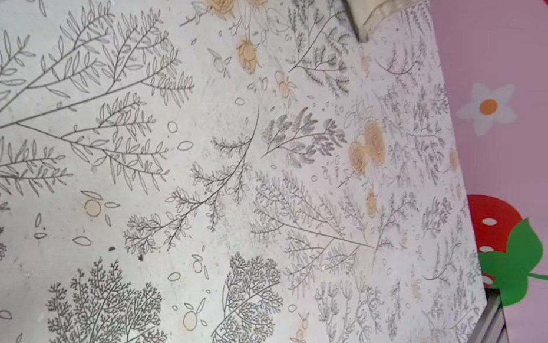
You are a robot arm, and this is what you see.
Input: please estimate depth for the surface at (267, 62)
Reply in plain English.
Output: I'd say 10.8 inches.
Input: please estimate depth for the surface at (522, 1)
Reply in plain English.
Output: I'd say 22.6 inches.
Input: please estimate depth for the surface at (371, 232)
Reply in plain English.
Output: I'd say 14.1 inches.
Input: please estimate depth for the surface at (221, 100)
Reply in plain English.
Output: I'd say 9.1 inches.
